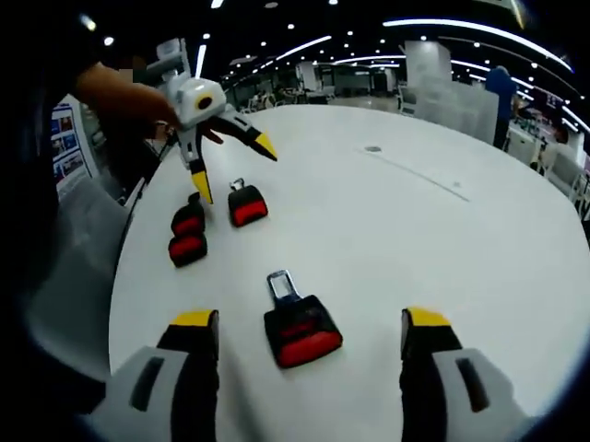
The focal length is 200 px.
Which has the larger depth value, the point at (343, 288) or the point at (171, 110)?
The point at (171, 110).
Which is more close to camera, the point at (135, 247) or the point at (249, 308)?
The point at (249, 308).
The point at (171, 110) to the point at (428, 293), how far? (Unit: centimetres)
39 cm.
Let me know the depth of the point at (428, 293). (Unit: centimetres)
14 cm.
How far off is the point at (326, 112) from whoever took this picture? (Unit: centimetres)
90 cm.
Depth reading at the point at (403, 158)? (Unit: centimetres)
36 cm.
Judging from the image, how far is the point at (249, 308) from the point at (326, 112)? (Unit: centimetres)
101 cm.
